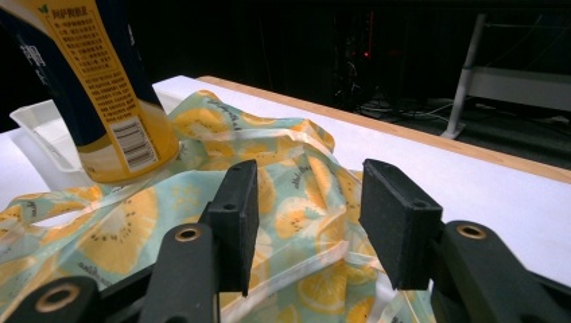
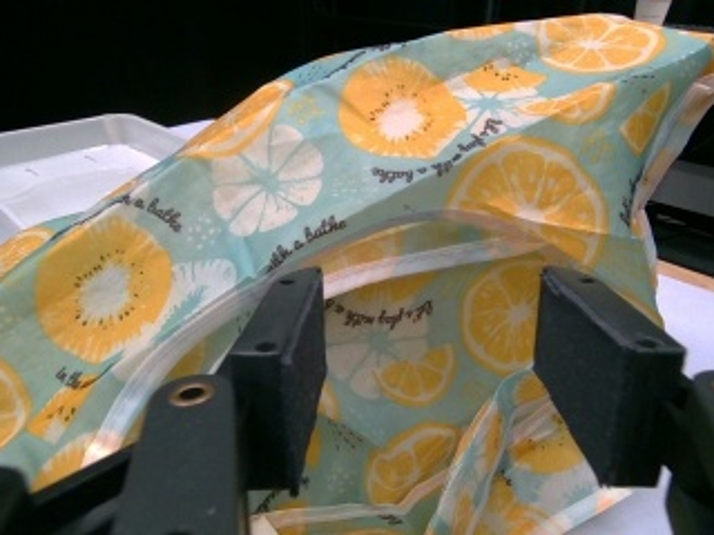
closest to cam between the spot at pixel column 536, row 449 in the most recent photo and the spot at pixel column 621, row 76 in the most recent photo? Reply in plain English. The spot at pixel column 621, row 76 in the most recent photo is closer.
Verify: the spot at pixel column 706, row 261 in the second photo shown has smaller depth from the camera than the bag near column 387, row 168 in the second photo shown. no
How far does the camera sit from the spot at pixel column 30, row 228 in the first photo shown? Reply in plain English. I'd say 22.6 cm.
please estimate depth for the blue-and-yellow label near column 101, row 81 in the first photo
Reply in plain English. Depth: 15.3 cm.
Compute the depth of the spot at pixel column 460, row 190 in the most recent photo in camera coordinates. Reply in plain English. Depth: 16.3 cm.
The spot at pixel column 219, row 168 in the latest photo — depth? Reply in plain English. About 17.6 cm from the camera.
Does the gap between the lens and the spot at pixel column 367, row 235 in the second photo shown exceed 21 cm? no
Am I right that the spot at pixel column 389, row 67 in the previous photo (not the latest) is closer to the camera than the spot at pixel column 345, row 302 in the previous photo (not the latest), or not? no
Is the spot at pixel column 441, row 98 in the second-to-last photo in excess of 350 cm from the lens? no
